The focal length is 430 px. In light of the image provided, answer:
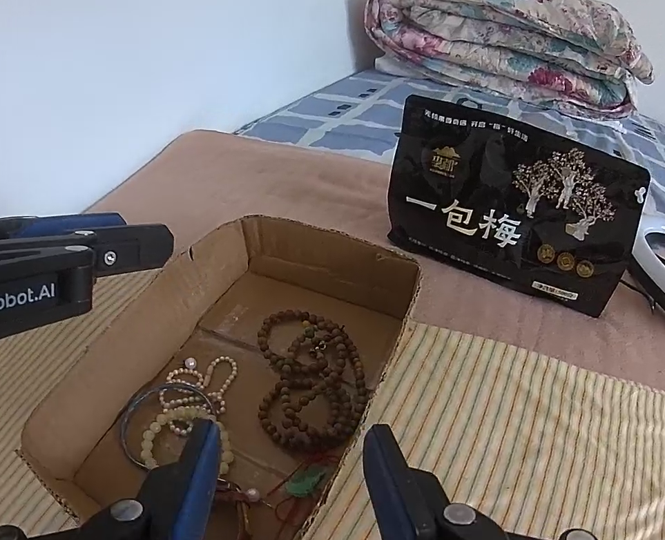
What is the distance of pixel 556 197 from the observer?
0.337m

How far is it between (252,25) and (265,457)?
29.46 inches

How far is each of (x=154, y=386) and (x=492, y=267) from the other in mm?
314

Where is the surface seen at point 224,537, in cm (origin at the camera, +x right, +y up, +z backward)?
(-6.0, -15.4, -20.4)

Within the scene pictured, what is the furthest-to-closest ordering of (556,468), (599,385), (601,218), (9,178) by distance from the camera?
(9,178), (601,218), (599,385), (556,468)

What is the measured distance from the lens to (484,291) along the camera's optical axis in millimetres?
383

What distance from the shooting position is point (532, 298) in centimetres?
37.8

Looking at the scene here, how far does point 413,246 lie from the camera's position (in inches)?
16.71

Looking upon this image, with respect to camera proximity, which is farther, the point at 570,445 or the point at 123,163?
the point at 123,163

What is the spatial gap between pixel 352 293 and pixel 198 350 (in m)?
0.133

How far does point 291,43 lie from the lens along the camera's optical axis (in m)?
0.826

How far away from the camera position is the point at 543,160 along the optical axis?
33.1 centimetres

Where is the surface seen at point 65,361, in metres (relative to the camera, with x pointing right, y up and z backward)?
(-0.226, -0.073, -0.304)

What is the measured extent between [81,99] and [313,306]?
1.357 ft

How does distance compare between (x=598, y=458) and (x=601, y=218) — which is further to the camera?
(x=601, y=218)

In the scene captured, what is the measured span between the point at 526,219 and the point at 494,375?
0.147 meters

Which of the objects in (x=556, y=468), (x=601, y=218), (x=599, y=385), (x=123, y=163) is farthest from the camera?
(x=123, y=163)

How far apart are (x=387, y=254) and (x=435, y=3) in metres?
0.899

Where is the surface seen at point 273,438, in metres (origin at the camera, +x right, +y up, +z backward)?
(-0.037, -0.108, -0.257)

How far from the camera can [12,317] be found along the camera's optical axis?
0.269 ft

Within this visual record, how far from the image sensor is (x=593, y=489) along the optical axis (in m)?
0.224

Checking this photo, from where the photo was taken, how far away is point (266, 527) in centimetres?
21.1

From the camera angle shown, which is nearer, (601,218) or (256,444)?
(256,444)
